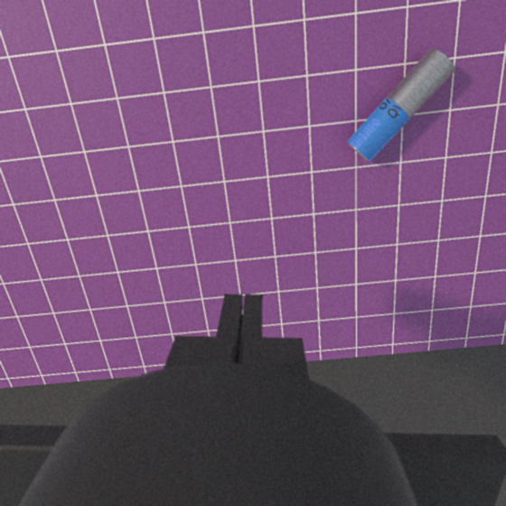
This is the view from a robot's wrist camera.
### Need to know: does aligning with the battery require a leftward move of the jaws?
nope

### How far does the hand need to go straight ahead to be even with the battery? Use metres.
0.059 meters

### would 0.1 meters of forward travel leave the gripper short of point (467, 116)
nope

### Point (99, 46) — how far ahead of the fingertips along the approach axis? Use metres.
0.069 meters

### How far is point (467, 116) displaced sideways from the gripper fingers? Use metres.
0.102 meters right

